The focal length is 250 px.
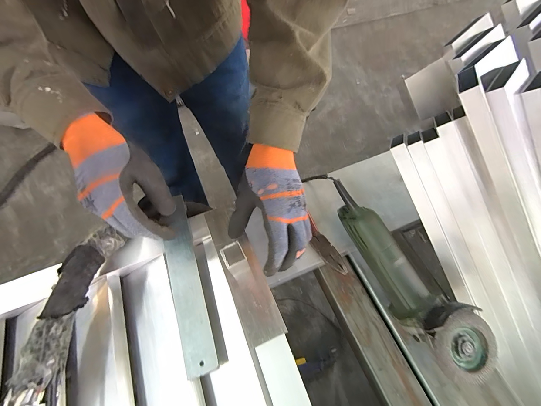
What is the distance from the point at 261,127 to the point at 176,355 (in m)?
0.33

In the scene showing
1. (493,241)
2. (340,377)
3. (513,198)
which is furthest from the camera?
(340,377)

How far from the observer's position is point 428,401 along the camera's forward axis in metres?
0.38

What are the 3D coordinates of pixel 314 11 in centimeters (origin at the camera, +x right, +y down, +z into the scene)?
(5.2, -22.5, 28.9)

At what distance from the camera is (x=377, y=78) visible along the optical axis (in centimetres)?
162.0

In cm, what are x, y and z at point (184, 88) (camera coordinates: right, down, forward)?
(-16.9, -22.6, 48.6)

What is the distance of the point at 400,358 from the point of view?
0.40 meters

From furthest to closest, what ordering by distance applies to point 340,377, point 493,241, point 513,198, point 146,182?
point 340,377 → point 493,241 → point 513,198 → point 146,182

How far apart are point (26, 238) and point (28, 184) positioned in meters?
0.30

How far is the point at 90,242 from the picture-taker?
327 millimetres

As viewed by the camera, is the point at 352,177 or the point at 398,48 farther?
the point at 398,48

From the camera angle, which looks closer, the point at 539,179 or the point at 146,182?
the point at 146,182

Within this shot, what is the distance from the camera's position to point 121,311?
0.34 metres

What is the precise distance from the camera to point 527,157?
350 millimetres

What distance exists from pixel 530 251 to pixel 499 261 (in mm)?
41

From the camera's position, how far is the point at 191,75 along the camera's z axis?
473mm

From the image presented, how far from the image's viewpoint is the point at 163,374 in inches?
12.83

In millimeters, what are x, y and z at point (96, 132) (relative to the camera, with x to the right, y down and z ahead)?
(-195, -79, 276)

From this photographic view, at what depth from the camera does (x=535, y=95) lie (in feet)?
1.05

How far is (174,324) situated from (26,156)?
159.8 centimetres

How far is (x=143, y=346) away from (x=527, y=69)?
64.5 cm

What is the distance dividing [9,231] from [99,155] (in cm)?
137.7
